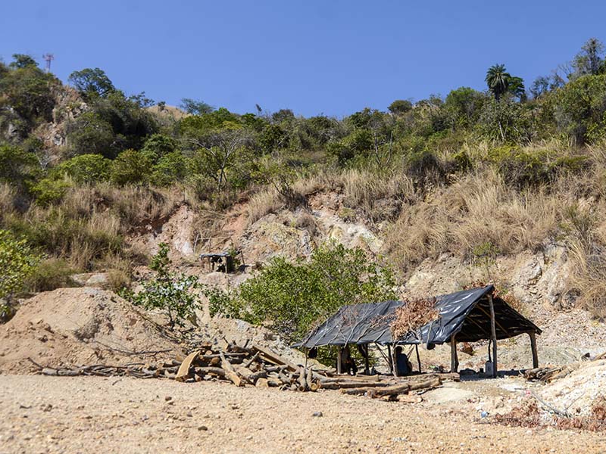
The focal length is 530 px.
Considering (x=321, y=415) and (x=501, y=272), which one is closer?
(x=321, y=415)

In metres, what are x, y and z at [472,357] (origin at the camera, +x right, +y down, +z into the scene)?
(4.36, 3.37, 13.78)

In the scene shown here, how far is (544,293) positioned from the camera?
49.8ft

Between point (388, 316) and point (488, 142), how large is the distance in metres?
13.8

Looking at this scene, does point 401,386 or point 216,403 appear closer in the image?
point 216,403

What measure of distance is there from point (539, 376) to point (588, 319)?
6.05 m

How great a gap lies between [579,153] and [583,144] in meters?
0.70

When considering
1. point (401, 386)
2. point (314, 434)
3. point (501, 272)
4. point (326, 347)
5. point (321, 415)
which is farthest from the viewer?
point (501, 272)

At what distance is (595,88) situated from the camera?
19577 mm

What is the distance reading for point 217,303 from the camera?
13861mm

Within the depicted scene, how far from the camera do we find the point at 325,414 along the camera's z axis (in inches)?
243

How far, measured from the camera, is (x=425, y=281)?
1745cm

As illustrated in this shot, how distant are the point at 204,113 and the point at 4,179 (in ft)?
101

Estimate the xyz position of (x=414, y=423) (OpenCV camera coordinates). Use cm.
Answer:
(123, 216, 586)

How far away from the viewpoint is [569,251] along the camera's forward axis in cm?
1550

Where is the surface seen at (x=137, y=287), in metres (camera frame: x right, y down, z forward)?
(-6.06, 2.23, 19.33)

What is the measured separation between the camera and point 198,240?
22643mm

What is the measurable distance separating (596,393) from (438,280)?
429 inches

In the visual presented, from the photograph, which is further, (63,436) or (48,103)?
(48,103)

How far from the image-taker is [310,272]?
46.3 feet

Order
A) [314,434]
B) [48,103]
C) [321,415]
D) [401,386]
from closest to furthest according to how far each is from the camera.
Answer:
[314,434], [321,415], [401,386], [48,103]

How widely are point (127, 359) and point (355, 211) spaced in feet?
43.2

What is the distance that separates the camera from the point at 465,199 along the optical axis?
19130 mm
